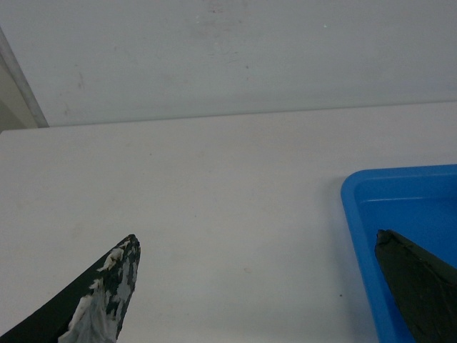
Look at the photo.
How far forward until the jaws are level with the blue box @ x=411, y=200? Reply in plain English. About 187mm.
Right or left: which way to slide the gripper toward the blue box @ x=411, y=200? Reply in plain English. Hmm, right.
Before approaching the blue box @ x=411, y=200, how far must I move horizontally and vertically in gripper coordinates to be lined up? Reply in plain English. Shift 190mm to the right and 112mm down.
